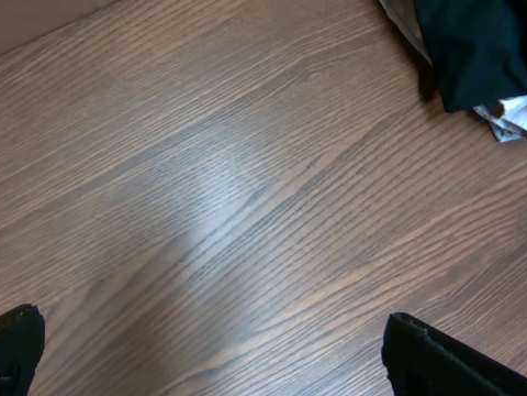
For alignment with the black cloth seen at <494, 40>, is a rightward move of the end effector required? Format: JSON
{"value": true}
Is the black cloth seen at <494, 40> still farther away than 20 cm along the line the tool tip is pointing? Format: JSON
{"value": true}
